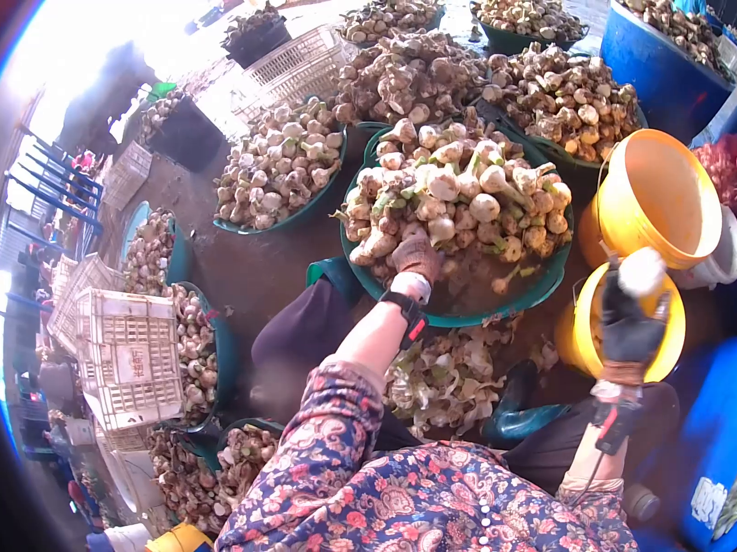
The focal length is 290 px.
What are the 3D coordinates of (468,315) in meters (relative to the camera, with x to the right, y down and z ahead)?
(0.212, 0.084, 0.574)

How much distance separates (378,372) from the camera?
1.147 ft

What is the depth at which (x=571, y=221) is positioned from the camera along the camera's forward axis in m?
0.509

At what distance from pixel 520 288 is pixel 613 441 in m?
0.398

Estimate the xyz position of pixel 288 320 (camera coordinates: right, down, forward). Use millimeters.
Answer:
(-141, 76, 478)

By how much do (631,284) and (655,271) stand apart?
0.038 m

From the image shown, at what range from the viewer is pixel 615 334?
0.239 m

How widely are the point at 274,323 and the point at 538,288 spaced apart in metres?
0.521

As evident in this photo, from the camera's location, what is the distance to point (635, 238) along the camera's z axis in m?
0.341

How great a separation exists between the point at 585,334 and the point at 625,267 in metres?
0.198

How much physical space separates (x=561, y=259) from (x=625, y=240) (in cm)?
15.7

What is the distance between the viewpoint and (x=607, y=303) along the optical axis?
0.868 feet

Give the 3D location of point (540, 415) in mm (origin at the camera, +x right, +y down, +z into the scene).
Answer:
(343, 292, 456)

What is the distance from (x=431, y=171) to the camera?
0.530m

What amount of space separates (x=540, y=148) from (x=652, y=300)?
0.506 metres

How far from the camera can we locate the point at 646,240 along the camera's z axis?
0.320 metres

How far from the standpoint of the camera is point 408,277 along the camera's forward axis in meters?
0.441

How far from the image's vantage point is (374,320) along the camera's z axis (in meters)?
0.384

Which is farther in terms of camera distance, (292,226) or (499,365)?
(292,226)
